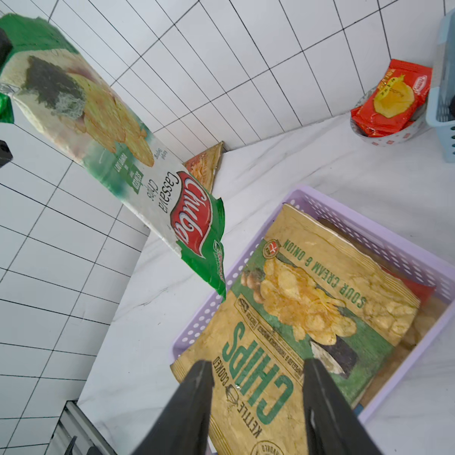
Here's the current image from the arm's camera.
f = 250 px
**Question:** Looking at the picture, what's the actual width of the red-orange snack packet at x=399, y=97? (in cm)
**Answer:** 7.4

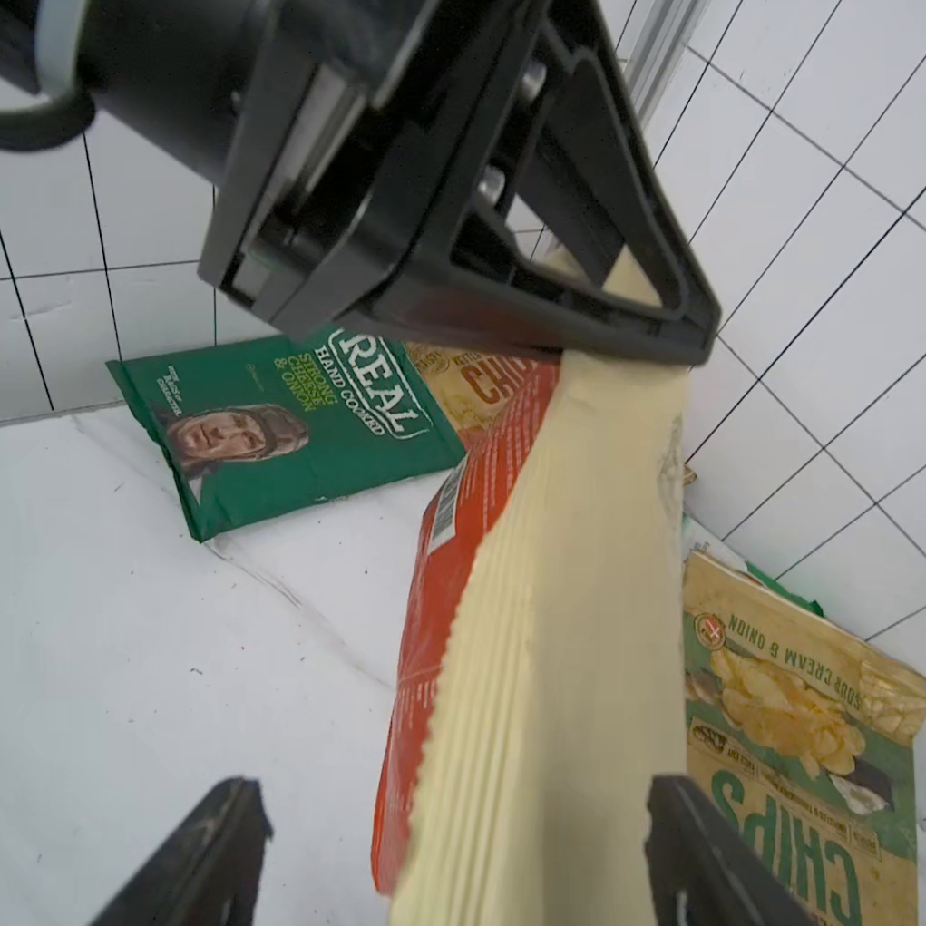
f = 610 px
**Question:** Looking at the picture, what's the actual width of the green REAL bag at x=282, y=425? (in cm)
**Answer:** 24.8

